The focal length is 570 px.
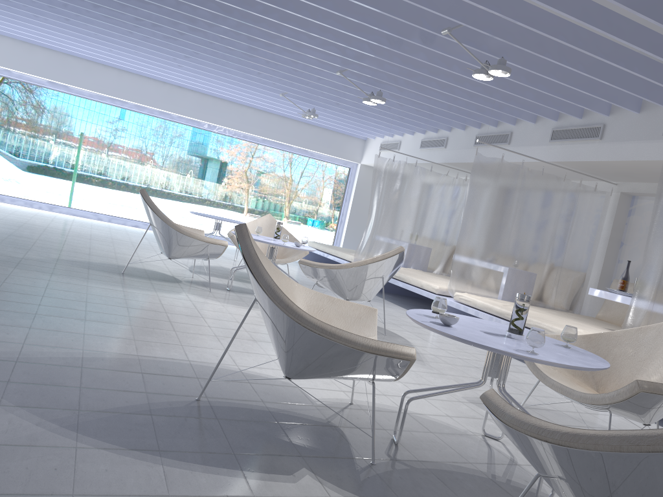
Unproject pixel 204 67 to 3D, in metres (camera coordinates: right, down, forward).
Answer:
(-1.75, -2.50, 7.92)

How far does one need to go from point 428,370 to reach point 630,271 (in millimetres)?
3923

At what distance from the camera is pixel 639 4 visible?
3.43 m

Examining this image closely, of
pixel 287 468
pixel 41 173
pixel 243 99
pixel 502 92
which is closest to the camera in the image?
pixel 287 468

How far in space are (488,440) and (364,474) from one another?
0.91 meters

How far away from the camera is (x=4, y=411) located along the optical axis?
6.20 ft

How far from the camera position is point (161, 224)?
483 centimetres

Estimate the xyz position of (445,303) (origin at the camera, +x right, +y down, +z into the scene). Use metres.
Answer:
(0.48, 0.23, 2.44)

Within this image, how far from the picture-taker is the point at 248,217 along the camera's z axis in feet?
39.6

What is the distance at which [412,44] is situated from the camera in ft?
17.1

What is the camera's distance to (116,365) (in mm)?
2586

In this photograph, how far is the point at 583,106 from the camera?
18.4ft

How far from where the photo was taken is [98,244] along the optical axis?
21.2ft

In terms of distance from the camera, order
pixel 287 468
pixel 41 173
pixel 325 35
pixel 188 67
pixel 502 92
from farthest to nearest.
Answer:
pixel 41 173 > pixel 188 67 > pixel 502 92 > pixel 325 35 > pixel 287 468

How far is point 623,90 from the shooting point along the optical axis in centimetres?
487

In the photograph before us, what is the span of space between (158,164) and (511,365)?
28.1 feet

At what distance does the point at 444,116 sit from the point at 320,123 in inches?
139

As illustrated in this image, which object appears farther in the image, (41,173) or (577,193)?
(41,173)

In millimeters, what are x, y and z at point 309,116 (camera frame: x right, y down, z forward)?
(-316, -1930, 8369)

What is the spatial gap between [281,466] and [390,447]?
57 centimetres

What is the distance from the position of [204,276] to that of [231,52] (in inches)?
106

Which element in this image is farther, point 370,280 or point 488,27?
point 370,280
